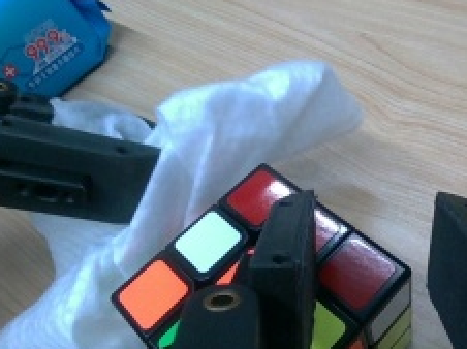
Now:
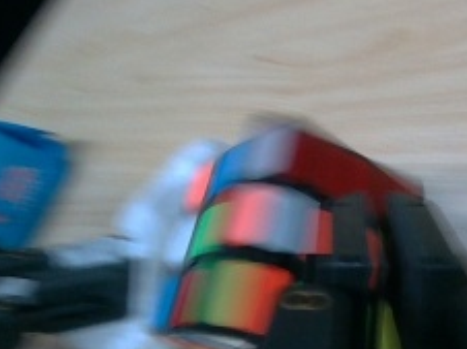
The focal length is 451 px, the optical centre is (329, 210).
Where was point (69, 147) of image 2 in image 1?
[114, 30]
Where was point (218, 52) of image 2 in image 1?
[321, 10]
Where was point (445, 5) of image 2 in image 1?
out of view
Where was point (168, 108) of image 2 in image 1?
[247, 42]
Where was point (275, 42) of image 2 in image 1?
[391, 31]
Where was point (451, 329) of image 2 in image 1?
on the gripper
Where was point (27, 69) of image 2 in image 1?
out of view
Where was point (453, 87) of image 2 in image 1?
out of view
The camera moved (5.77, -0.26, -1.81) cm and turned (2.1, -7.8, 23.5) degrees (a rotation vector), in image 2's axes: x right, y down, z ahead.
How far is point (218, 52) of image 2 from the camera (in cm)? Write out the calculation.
In image 1: (321, 10)
Lens distortion: small
With the camera's turn undone = (321, 10) rotated by (-2.1, 7.8, -23.5) degrees = (306, 37)
Disparity in x = 306 - 218 = 88 px
Pixels from centre = 306 - 329 = -23 px
Depth = (focal length * move right - pixels from centre * move ahead) / disparity = (451 * 5.77 - (-23) * (-1.81)) / 88 = (2602.27 - 41.63) / 88 = 2560.64 / 88 = 29.1 cm
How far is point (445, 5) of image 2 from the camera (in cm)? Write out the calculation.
In image 1: out of view, so can't triangulate
Depth: about 20.7 cm
